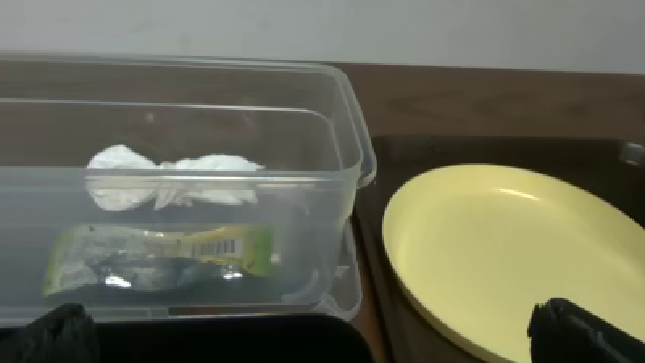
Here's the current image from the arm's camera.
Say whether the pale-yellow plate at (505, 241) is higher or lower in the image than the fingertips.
In the image, the pale-yellow plate at (505, 241) appears higher than the fingertips.

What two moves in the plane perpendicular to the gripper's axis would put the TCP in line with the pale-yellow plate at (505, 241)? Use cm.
It's 13.4 cm right and 14.6 cm down in the gripper's frame.

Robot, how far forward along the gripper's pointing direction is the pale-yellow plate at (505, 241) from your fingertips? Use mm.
Estimated 224 mm.

